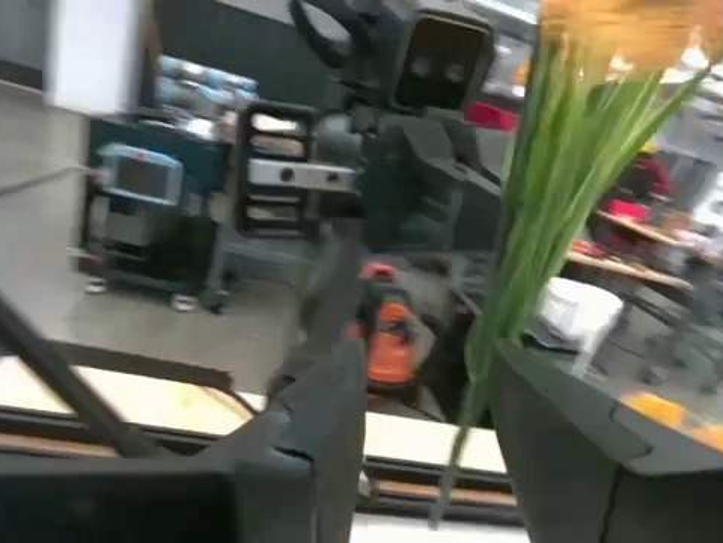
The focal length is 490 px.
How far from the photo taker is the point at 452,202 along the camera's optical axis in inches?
7.42

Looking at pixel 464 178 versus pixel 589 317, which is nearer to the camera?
pixel 464 178

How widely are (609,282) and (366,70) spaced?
3.722 meters

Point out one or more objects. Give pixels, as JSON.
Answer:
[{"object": "stems", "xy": [538, 258]}]

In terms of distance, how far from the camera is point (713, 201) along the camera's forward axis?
3015mm

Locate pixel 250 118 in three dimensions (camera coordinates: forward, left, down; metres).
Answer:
(0.206, 0.046, -0.064)

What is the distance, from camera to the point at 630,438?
62mm

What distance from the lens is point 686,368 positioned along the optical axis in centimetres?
360.6

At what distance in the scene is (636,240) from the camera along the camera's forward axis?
3.676 m

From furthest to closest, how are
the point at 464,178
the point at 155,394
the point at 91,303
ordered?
the point at 91,303 > the point at 155,394 > the point at 464,178

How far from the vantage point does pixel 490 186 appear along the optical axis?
0.583ft

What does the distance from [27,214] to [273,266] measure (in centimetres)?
157.8

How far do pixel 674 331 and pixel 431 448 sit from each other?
3398 mm

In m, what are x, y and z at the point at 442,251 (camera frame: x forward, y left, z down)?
(0.197, -0.033, -0.008)

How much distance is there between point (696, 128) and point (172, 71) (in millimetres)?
4440

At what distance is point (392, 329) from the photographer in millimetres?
2010

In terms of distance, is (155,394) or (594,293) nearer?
(155,394)

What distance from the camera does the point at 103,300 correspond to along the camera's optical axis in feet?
8.112
